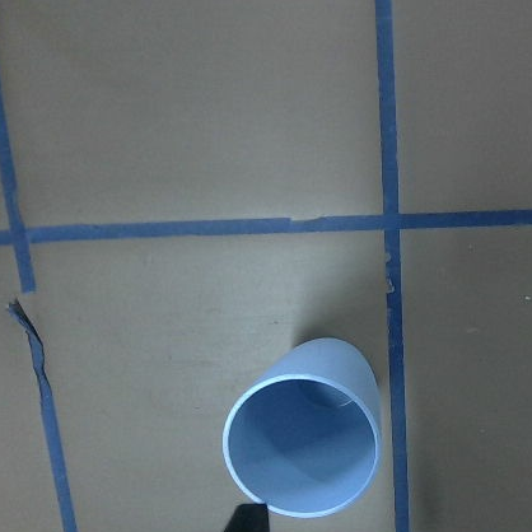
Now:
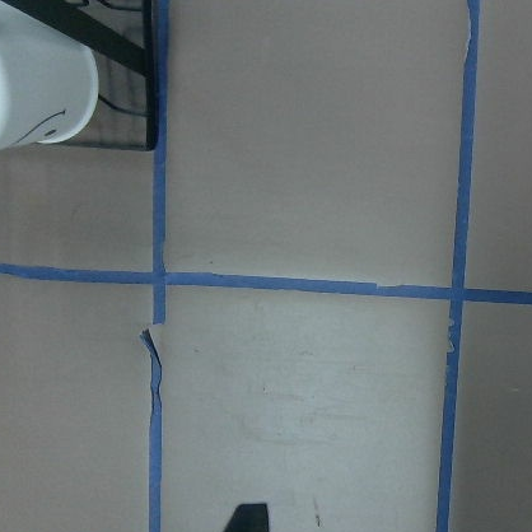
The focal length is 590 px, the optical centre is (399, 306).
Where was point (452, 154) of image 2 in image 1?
[366, 38]
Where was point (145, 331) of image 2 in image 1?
[13, 303]
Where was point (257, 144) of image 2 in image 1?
[111, 48]
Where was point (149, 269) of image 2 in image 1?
[4, 226]
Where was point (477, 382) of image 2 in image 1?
[426, 325]
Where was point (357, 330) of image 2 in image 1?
[272, 276]
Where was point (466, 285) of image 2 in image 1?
[401, 210]
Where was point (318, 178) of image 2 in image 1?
[197, 87]
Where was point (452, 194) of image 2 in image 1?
[371, 91]
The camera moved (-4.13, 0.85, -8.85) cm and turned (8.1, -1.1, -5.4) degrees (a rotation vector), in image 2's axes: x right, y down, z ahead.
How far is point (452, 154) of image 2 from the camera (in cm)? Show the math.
In image 1: (366, 38)
Lens distortion: small
Corrected for the turn = (366, 38) rotated by (-8.1, 1.1, 5.4) degrees = (399, 132)
Shift in x = 399 - 452 = -53 px
Pixels from centre = 399 - 399 = 0 px
Depth = (focal length * move right - pixels from centre * move ahead) / shift = (590 * (-4.13) - 0 * (-8.85)) / (-53) = (-2436.7 - 0) / (-53) = -2436.7 / (-53) = 46.0 cm
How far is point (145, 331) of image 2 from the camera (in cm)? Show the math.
In image 1: (13, 303)
Lens distortion: small
Corrected for the turn = (13, 303) rotated by (-8.1, 1.1, 5.4) degrees = (25, 351)
Shift in x = 25 - 145 = -120 px
Pixels from centre = 25 - 399 = -374 px
Depth = (focal length * move right - pixels from centre * move ahead) / shift = (590 * (-4.13) - (-374) * (-8.85)) / (-120) = (-2436.7 - 3309.9) / (-120) = -5746.6 / (-120) = 47.9 cm
